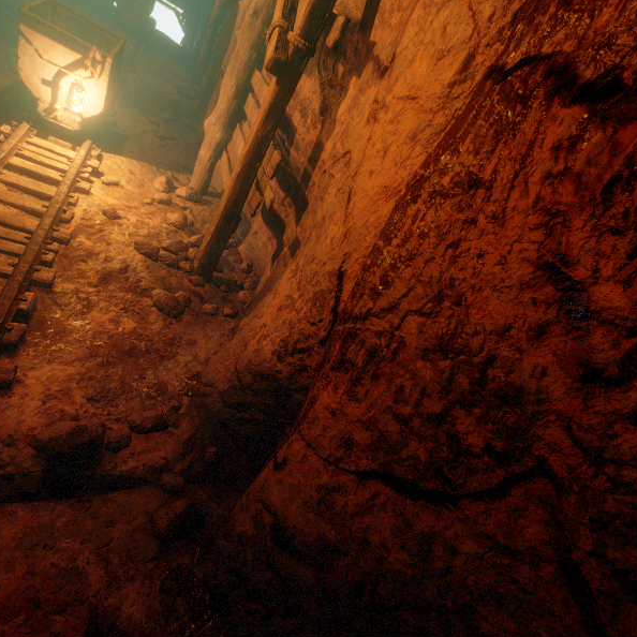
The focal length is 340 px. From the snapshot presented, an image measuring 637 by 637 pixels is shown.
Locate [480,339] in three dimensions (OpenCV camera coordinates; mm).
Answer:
(739, 96, 1574)

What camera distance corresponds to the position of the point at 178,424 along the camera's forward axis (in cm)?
306

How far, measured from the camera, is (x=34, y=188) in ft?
13.9

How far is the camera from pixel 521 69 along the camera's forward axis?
63.9 inches

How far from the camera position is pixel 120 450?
2761mm

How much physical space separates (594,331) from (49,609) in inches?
114

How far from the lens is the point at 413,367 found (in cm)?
180

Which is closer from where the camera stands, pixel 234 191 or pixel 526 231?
pixel 526 231

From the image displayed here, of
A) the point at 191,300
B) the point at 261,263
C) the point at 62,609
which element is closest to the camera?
the point at 62,609

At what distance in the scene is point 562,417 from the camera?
1265 millimetres

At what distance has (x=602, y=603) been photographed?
116 cm

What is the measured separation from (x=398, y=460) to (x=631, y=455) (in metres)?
0.95

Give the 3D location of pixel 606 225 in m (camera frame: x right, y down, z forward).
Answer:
(1.01, -0.33, 1.22)

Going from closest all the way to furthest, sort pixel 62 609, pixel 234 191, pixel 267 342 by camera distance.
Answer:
pixel 62 609, pixel 267 342, pixel 234 191

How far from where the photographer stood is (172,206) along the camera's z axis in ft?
19.2

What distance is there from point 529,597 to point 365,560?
0.73 metres

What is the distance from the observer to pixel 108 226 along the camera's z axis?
14.8 feet

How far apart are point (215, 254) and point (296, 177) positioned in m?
1.50

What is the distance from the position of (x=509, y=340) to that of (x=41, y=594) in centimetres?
274

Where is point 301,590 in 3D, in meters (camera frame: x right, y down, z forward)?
(-0.09, 1.48, 1.85)

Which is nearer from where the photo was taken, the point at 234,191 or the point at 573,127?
the point at 573,127

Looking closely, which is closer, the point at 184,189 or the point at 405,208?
the point at 405,208

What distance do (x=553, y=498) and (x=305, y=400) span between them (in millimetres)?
1908
